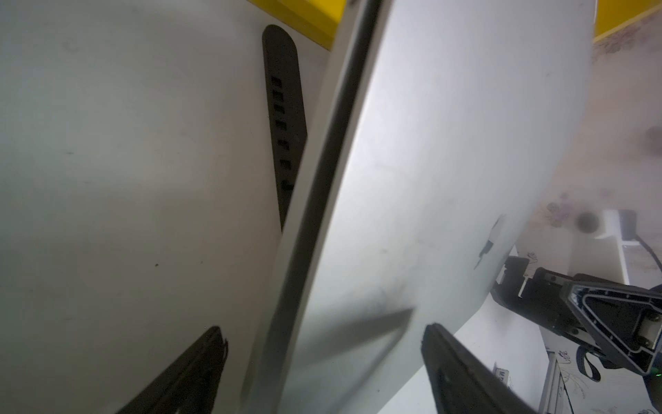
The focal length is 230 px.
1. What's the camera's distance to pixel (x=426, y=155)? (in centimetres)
6.2 centimetres
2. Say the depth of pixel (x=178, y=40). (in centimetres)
13.5 centimetres
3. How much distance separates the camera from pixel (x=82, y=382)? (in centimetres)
8.5 centimetres
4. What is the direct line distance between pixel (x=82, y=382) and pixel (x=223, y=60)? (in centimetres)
16.5 centimetres
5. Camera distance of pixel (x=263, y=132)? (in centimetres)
16.0 centimetres
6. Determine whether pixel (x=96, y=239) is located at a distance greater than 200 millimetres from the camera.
no
